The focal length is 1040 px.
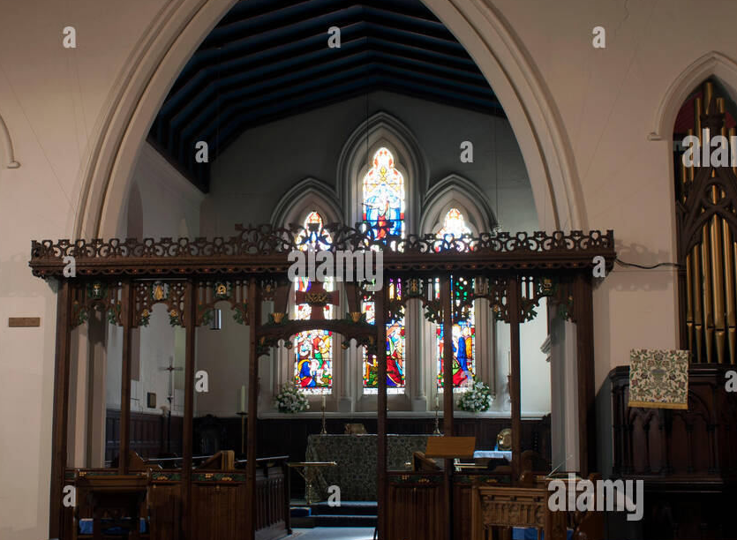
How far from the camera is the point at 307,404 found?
15103 mm

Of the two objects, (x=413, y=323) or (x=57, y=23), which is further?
(x=413, y=323)

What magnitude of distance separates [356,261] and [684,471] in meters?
2.82

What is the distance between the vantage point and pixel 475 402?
14.5m

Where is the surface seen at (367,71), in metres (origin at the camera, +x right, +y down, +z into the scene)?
(-0.02, -2.83, 14.86)

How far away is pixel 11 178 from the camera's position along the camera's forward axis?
8.72 meters

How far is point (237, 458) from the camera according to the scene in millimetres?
14437

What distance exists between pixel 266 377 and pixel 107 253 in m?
7.64

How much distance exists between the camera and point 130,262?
8.02m

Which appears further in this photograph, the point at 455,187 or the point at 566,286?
the point at 455,187

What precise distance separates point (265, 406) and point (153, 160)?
13.6ft

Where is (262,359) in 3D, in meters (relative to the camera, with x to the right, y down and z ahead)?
(-1.60, 1.35, 15.53)

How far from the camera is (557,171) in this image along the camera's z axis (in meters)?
8.46

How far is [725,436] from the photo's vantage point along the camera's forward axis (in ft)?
22.6

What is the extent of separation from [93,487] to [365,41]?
816 cm

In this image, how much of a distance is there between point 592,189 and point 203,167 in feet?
27.9

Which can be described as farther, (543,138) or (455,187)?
(455,187)

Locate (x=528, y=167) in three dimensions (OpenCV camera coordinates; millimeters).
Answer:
(1327, -853, 8703)

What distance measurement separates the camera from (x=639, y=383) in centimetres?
694

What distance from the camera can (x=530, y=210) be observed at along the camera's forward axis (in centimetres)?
1529

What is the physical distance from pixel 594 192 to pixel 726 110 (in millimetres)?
1334
